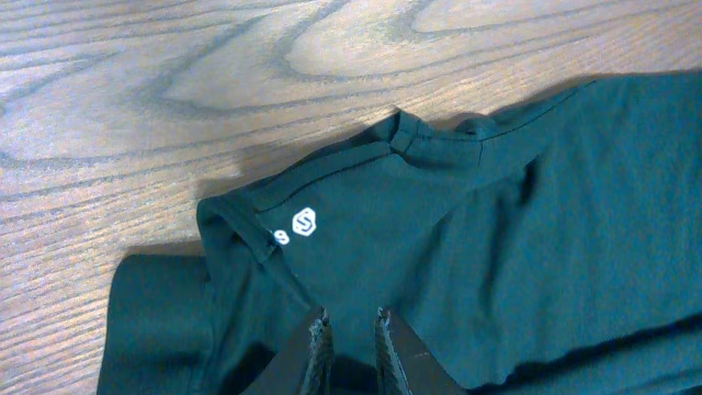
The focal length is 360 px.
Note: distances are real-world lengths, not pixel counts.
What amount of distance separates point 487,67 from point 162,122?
26.0 centimetres

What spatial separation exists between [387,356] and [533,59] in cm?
32.7

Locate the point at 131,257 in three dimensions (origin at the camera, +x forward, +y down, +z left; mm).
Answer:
(223, 37, 140)

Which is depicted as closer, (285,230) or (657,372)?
(285,230)

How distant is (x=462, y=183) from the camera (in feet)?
0.852

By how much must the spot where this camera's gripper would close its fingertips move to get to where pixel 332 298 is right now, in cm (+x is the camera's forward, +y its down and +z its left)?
(14.1, 3.3, 1.3)

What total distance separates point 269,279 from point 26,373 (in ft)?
0.492

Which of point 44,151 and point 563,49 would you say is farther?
point 563,49

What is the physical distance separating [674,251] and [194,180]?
1.311ft

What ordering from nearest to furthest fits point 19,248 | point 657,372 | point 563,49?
point 19,248 → point 657,372 → point 563,49

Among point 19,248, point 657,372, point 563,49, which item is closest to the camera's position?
point 19,248

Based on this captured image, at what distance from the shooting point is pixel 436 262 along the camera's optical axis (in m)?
0.260

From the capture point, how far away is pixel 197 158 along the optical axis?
24.7 centimetres

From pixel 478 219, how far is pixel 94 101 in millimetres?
287

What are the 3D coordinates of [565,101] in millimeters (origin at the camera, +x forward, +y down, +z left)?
(300, -82, -180)

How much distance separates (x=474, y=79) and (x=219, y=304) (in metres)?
0.261

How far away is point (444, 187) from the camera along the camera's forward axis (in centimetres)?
25.6

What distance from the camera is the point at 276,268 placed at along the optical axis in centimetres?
22.9

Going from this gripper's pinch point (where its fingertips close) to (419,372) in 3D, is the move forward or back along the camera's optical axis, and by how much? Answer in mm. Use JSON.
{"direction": "back", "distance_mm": 34}

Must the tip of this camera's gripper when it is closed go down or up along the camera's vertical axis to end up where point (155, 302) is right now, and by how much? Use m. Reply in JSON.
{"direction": "down", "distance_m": 0.030}

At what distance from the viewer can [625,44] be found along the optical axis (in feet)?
1.109

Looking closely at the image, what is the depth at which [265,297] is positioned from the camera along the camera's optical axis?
0.754 feet

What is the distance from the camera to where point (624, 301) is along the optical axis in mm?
291

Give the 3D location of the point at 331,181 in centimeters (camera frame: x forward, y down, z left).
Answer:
(23.8, -1.1, 1.4)

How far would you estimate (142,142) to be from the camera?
0.791 feet

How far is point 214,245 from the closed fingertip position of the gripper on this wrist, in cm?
15.1

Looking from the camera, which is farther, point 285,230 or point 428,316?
point 428,316
